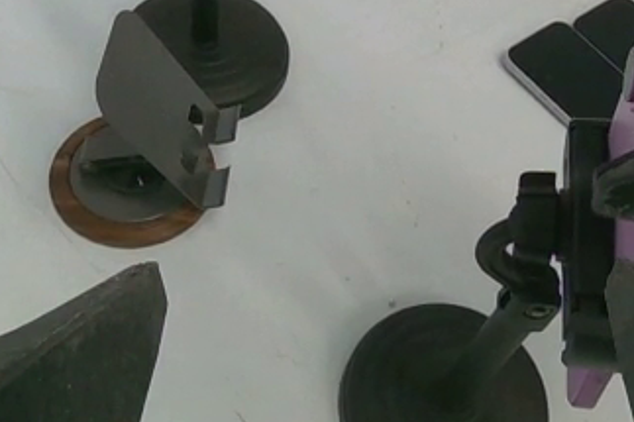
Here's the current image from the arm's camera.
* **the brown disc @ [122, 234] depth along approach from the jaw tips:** 0.163 m
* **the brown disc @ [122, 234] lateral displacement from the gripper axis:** left 0.148 m
